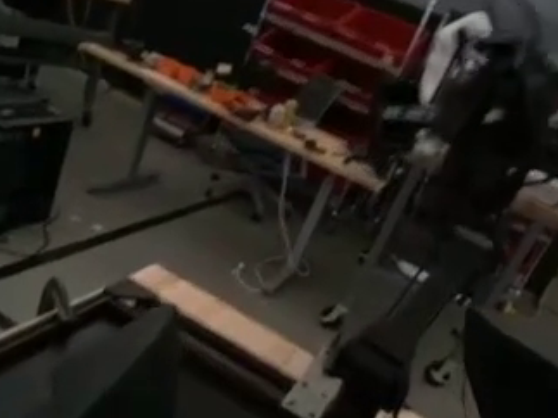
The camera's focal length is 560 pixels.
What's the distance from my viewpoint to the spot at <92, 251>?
approximately 106.7 in
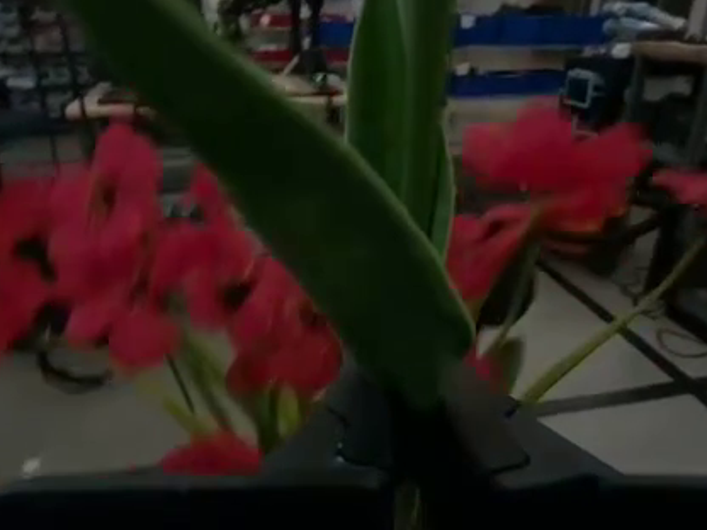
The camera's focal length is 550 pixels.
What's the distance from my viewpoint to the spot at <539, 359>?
approximately 83.2 in
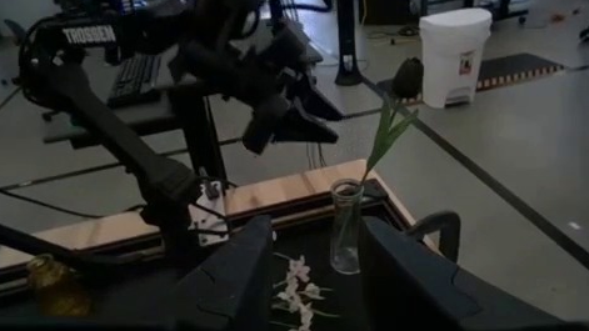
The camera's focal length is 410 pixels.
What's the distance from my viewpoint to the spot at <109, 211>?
approximately 89.7 in
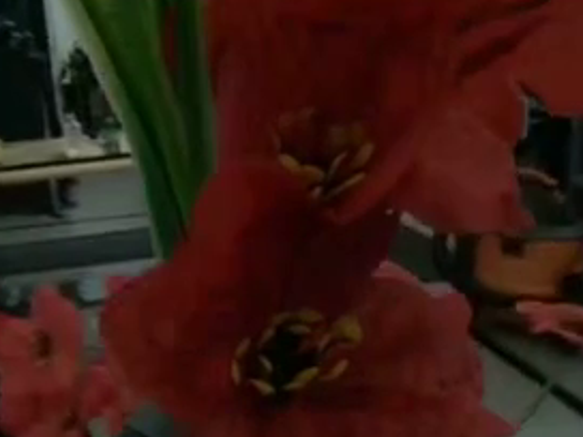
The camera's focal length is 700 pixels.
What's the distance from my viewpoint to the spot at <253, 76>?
approximately 3.0 in
